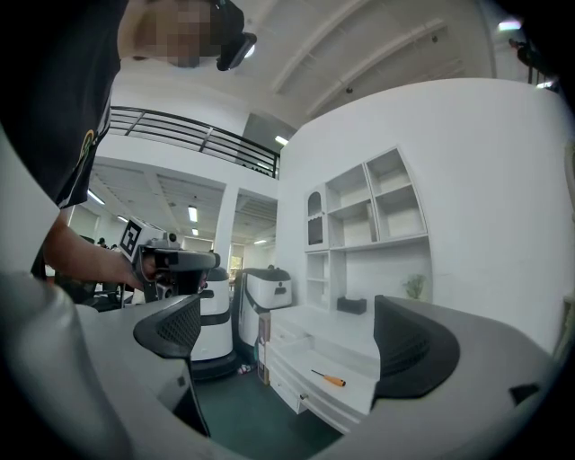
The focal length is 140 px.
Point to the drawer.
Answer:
(346, 401)

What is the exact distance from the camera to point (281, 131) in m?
3.611

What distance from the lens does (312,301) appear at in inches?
47.92

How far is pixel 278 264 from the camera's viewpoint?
7.029ft

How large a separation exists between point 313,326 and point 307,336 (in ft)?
0.253

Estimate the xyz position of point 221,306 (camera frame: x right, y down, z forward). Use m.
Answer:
(-0.574, 0.658, 1.028)

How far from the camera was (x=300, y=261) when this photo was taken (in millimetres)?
1726

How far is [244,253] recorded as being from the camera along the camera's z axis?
6.247 m

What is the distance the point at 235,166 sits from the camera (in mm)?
2112

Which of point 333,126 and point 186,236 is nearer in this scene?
point 333,126

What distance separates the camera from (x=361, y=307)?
879mm

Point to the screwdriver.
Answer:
(328, 378)

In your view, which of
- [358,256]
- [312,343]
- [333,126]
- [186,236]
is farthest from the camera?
[186,236]

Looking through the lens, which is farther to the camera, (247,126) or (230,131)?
(247,126)

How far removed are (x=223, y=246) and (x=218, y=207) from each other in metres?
1.738

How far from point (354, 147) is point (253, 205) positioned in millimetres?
2279

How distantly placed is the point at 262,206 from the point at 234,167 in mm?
1100

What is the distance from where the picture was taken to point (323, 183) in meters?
1.271

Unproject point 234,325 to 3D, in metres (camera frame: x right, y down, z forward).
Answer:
(-0.636, 1.127, 1.371)
